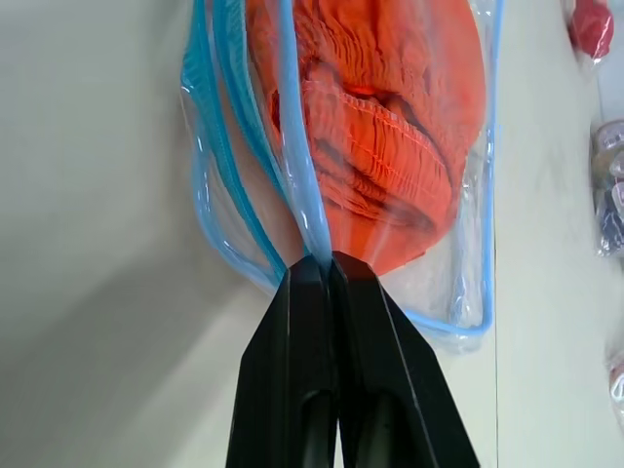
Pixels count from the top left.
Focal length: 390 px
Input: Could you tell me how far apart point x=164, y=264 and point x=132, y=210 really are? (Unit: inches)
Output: 0.7 in
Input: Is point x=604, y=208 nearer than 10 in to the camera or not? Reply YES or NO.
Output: NO
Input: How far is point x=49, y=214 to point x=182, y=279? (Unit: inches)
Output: 1.6 in
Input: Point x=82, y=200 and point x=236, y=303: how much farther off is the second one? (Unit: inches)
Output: 0.9 in
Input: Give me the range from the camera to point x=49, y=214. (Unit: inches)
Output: 3.9 in
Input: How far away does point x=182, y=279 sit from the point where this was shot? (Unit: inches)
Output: 4.6 in
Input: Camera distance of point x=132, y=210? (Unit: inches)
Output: 4.4 in
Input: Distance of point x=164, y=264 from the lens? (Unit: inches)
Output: 4.5 in
